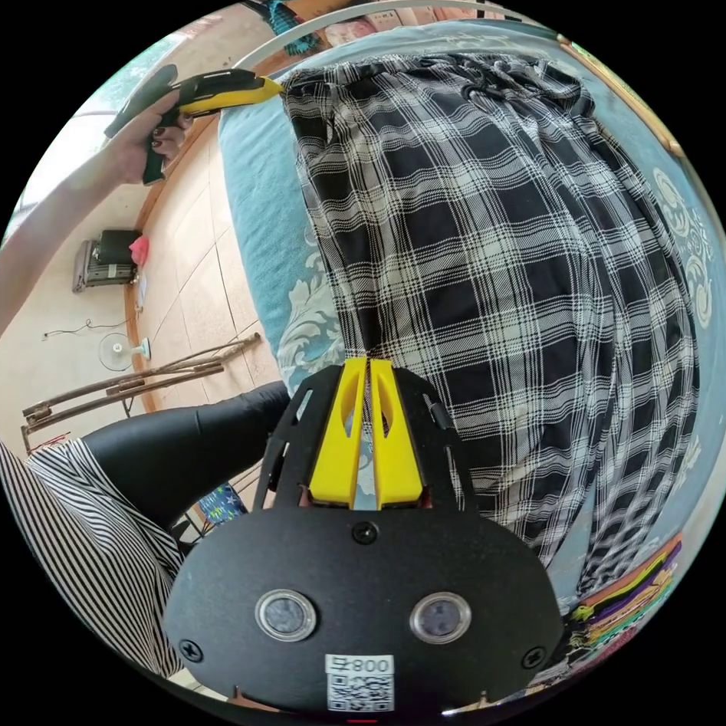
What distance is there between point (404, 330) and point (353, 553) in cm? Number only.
10.7

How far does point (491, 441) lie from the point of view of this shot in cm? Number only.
12.0

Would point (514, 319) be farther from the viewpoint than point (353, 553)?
Yes

